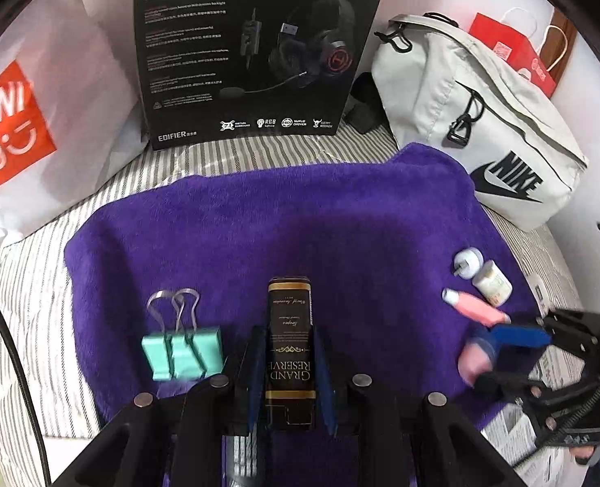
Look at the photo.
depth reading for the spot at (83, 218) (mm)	161
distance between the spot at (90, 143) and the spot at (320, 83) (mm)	218
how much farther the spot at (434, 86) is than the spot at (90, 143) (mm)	60
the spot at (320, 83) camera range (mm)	217
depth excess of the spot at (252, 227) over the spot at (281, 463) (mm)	79
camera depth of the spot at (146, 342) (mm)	101
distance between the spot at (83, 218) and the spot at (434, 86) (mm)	362
